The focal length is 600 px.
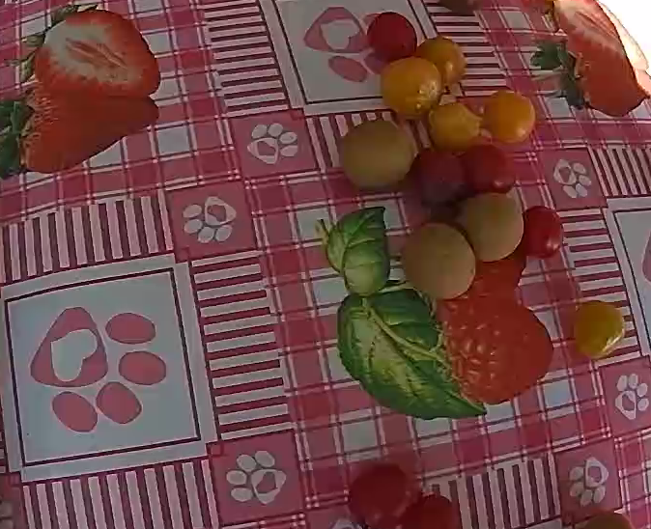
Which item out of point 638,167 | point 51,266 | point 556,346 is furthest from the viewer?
point 638,167

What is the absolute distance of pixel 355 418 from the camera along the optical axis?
0.648 feet

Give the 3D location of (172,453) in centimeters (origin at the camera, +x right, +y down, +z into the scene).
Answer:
(-5.0, 6.2, 18.4)

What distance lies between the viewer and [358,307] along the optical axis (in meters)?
0.210

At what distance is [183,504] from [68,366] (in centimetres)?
6.2

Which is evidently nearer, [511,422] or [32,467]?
[32,467]

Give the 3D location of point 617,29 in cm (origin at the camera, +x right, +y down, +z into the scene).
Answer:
(16.5, -13.2, 28.2)

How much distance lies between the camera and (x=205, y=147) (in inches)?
8.70

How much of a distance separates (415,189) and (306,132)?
4.7cm

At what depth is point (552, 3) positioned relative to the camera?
0.916ft

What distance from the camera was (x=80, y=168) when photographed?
0.210 m

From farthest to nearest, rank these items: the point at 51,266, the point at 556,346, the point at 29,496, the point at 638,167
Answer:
the point at 638,167 → the point at 556,346 → the point at 51,266 → the point at 29,496

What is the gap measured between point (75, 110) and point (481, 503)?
0.699 feet

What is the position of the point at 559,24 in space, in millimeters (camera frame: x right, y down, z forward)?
(124, -125, 274)

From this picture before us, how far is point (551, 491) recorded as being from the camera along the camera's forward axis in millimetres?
200

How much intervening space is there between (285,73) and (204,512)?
0.171 m

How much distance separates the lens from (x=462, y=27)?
0.856ft

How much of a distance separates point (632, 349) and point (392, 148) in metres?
0.127

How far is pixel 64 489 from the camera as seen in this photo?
0.173m

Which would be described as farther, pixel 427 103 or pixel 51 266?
pixel 427 103

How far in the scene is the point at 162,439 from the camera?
185 mm

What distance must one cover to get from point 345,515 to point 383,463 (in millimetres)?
22
